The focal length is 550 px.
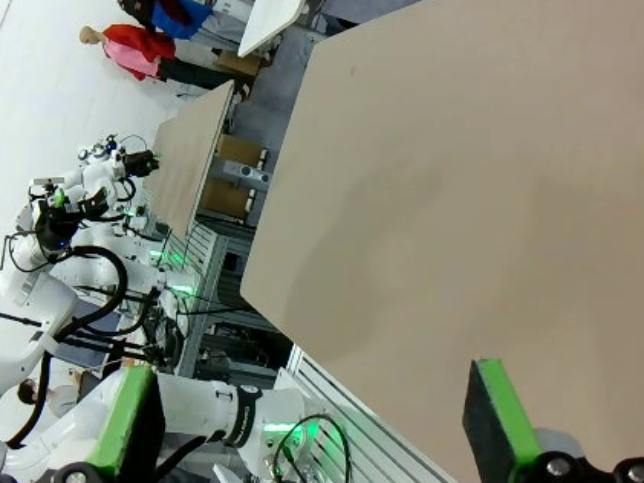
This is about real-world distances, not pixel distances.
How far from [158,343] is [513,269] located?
213.0 cm

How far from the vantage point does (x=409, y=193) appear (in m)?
0.739

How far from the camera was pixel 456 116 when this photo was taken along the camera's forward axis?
684 millimetres

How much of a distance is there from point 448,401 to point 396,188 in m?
0.316

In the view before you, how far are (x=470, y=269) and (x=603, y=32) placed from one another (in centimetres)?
29.1

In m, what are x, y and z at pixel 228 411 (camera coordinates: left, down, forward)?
(0.175, 0.326, 1.014)

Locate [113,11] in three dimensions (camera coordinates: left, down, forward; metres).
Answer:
(1.805, -2.008, 4.325)

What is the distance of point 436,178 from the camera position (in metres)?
0.688

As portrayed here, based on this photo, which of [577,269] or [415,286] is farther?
[415,286]

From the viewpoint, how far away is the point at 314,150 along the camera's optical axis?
1062mm

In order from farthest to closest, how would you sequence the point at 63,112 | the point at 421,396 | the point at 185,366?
1. the point at 63,112
2. the point at 185,366
3. the point at 421,396

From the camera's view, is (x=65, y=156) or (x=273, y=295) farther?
(x=65, y=156)

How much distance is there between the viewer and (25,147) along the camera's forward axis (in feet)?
13.978

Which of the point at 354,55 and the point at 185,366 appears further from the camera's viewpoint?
the point at 185,366

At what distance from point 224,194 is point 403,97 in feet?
6.590

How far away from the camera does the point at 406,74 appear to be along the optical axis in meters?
0.819

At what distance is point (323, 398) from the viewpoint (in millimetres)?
1050

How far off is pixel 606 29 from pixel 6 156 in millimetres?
4802

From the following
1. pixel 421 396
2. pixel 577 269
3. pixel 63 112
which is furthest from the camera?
pixel 63 112

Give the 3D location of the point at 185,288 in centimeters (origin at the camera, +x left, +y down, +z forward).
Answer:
(54.9, 19.1, 219.5)

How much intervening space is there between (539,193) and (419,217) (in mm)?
198

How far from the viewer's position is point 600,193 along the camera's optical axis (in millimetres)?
460

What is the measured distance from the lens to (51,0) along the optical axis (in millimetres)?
4061
